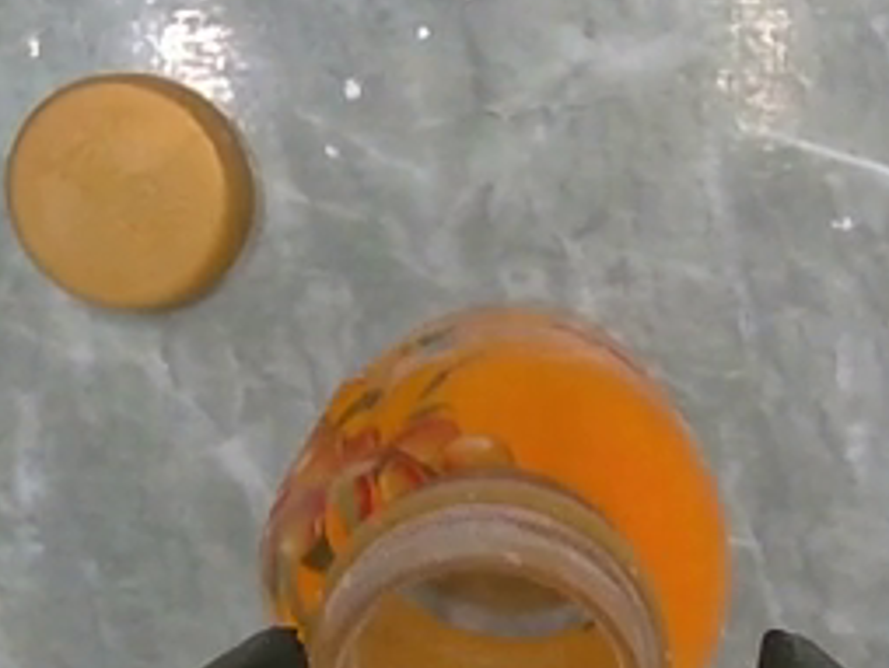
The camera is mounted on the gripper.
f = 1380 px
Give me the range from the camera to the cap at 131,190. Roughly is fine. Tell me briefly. Around 23 cm.
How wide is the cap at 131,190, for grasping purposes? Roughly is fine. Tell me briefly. Just about 4 cm.
